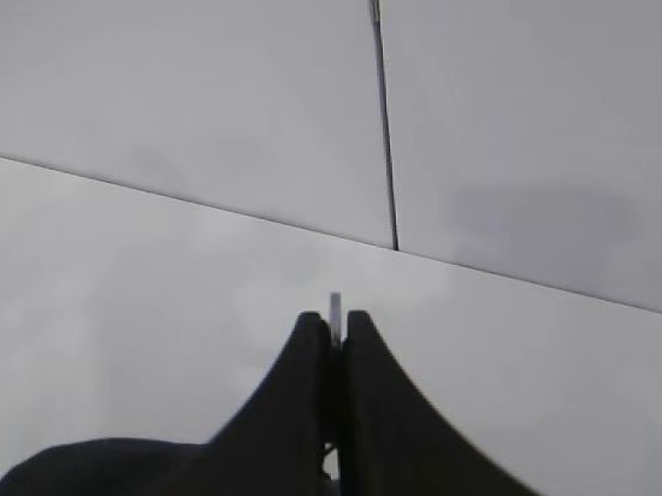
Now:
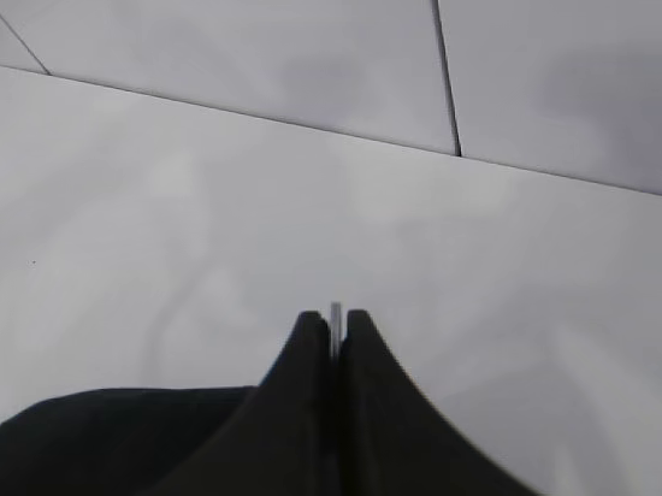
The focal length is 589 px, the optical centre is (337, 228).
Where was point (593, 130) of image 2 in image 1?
[512, 232]
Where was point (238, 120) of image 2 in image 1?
[185, 208]
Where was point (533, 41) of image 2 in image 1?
[465, 154]
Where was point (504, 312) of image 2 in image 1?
[439, 391]
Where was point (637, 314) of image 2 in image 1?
[554, 394]
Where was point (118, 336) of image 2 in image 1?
[47, 416]
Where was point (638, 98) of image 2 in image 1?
[549, 206]
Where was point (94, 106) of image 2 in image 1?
[33, 186]
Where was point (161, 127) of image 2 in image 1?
[105, 209]
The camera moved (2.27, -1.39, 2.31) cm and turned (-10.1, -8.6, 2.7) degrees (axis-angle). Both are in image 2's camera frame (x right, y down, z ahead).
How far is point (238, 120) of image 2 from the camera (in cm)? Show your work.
Same point in image 1: (185, 208)
Lens distortion: small
With the camera's turn undone = (185, 208) rotated by (10.1, 8.6, -2.7) degrees = (271, 109)
Disparity in x = 271 − 238 = 33 px
Pixels from centre = 271 − 337 = -66 px
Depth = (focal length × move right − pixels from centre × move ahead) / disparity = (589 × 2.27 − (-66) × 2.31) / 33 = (1337.03 − (-152.46)) / 33 = 1489.49 / 33 = 45.1 cm
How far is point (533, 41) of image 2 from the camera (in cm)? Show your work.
Same point in image 1: (465, 154)
Lens distortion: small
With the camera's turn undone = (465, 154) rotated by (10.1, 8.6, -2.7) degrees = (563, 30)
Disparity in x = 563 − 533 = 30 px
Pixels from centre = 563 − 337 = 226 px
Depth = (focal length × move right − pixels from centre × move ahead) / disparity = (589 × 2.27 − 226 × 2.31) / 30 = (1337.03 − 522.06) / 30 = 814.97 / 30 = 27.2 cm
